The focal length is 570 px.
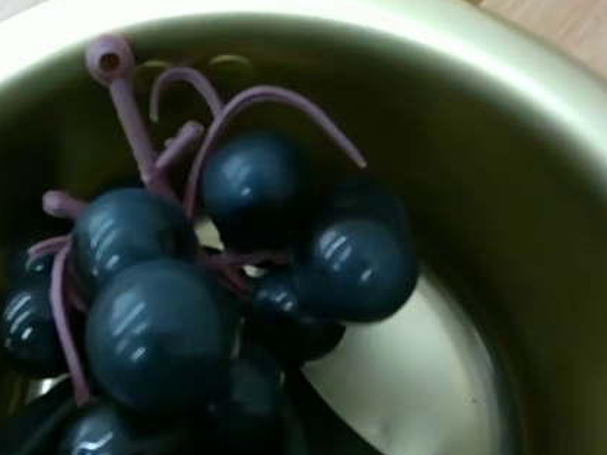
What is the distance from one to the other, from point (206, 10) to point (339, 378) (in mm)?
93

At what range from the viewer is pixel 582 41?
0.553ft

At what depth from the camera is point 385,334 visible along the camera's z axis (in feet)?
0.477

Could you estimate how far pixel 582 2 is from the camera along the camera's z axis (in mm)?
171

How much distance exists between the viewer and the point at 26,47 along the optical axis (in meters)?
0.096

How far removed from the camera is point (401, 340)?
145mm

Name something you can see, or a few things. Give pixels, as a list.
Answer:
- pot [574,172]

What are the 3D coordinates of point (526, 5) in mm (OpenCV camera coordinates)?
(65, -65, 171)

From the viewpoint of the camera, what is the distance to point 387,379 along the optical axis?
144 mm

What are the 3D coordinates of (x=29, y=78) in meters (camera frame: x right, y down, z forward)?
(-0.048, -0.026, 0.096)

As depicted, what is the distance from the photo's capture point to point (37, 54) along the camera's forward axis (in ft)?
0.314

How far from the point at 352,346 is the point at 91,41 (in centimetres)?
9.4

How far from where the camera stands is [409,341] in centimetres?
14.5
